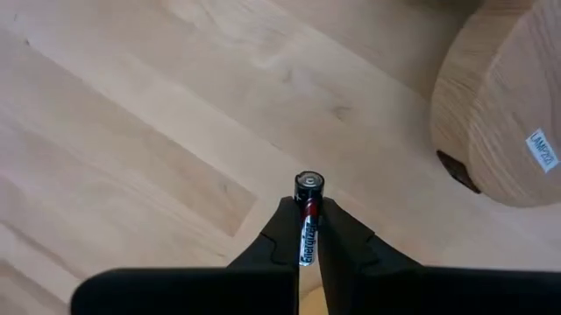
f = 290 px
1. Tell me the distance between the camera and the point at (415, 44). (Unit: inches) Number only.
8
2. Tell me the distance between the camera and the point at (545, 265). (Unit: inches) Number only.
9
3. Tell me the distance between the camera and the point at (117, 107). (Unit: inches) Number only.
10
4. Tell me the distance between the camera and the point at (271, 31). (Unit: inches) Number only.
9
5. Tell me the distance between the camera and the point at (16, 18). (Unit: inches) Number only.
10
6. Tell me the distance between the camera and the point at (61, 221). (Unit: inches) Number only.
11
